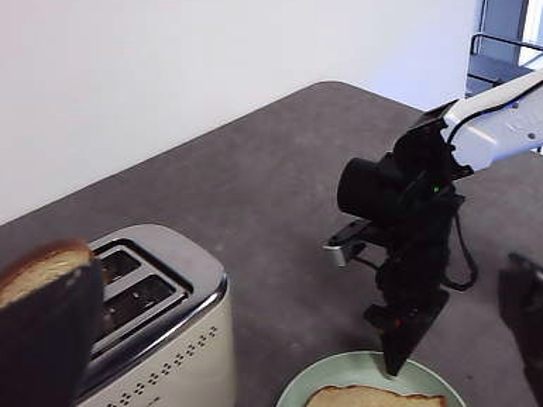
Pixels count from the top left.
How far left or right of the fingertips is the toaster at <140, 373>? Round it.
=> Just about 0.02 m left.
Tell me the distance from the viewpoint to the toaster at <140, 373>. Round it.
=> 0.09 m.
